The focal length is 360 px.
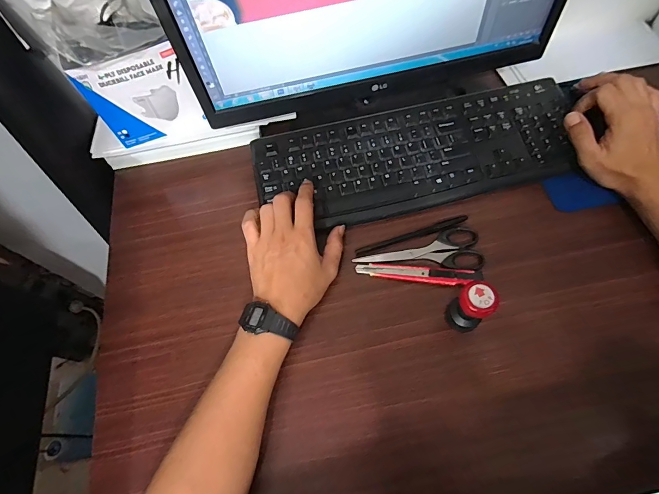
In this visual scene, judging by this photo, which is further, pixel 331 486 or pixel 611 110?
pixel 611 110

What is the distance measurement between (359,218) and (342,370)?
0.19 meters

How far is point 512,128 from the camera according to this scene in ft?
1.61

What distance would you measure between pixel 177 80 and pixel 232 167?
0.14 meters

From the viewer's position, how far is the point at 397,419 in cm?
37.4

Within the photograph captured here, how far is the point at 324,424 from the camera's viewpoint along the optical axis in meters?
0.37

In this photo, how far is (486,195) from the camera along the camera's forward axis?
1.529ft

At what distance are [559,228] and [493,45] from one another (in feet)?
0.80

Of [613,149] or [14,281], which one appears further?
[14,281]

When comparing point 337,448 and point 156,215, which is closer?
point 337,448

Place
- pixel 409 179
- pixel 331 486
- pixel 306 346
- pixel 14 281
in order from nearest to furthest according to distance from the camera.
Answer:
1. pixel 331 486
2. pixel 306 346
3. pixel 409 179
4. pixel 14 281

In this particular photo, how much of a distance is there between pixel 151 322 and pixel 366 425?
27.1 centimetres

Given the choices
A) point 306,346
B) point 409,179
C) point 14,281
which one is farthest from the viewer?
point 14,281

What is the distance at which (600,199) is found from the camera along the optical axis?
1.502 ft

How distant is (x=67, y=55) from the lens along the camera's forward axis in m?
0.37

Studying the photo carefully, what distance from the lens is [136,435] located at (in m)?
0.38

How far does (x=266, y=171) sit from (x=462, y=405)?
36.5 centimetres

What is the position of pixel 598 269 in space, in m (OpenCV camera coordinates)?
(0.319, 0.027, 0.426)

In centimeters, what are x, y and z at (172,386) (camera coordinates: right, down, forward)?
(-17.4, 15.4, 39.9)

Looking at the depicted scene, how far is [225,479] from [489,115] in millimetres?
524

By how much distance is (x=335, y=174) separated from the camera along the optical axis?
47.8 cm

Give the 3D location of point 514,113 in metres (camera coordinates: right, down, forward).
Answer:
(0.255, -0.184, 0.497)

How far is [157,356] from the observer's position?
1.353 ft
